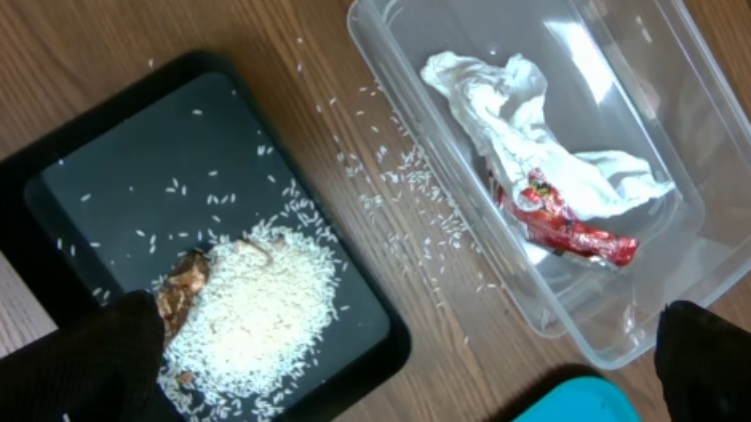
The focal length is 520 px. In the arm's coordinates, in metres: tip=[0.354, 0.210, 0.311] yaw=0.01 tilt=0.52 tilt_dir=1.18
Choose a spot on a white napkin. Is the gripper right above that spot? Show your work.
White napkin: at (494, 95)
Where the gripper would land: (323, 187)
Gap right in the image ≈ 0.114 m
Gap up in the image ≈ 0.069 m
Image right, in the arm's axes = (cos(yaw), sin(yaw)) = (cos(0.01), sin(0.01)) = (1.000, 0.010)
Image up, in the arm's axes = (-sin(yaw), cos(yaw)) = (-0.010, 1.000)
Move = gap right × image right + gap up × image up = 0.114 × (1.000, 0.010) + 0.069 × (-0.010, 1.000) = (0.113, 0.070) m
Target = tip + move = (0.354, 0.210) + (0.113, 0.070) = (0.467, 0.280) m
Length of the move = √(0.113² + 0.070²) = 0.133 m
Lined up (within 0.02 m)? 0.133 ≥ 0.02, so no
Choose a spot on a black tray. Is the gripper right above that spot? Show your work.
Black tray: at (67, 199)
Where the gripper would land: (323, 187)
Gap right in the image ≈ -0.180 m
Gap up in the image ≈ -0.008 m
Image right, in the arm's axes = (cos(yaw), sin(yaw)) = (cos(0.01), sin(0.01)) = (1.000, 0.010)
Image up, in the arm's axes = (-sin(yaw), cos(yaw)) = (-0.010, 1.000)
Move = gap right × image right + gap up × image up = -0.180 × (1.000, 0.010) + (-0.008) × (-0.010, 1.000) = (-0.180, -0.010) m
Target = tip + move = (0.354, 0.210) + (-0.180, -0.010) = (0.174, 0.200) m
Length of the move = √((-0.180)² + (-0.010)²) = 0.180 m
Lined up (within 0.02 m)? 0.180 ≥ 0.02, so no
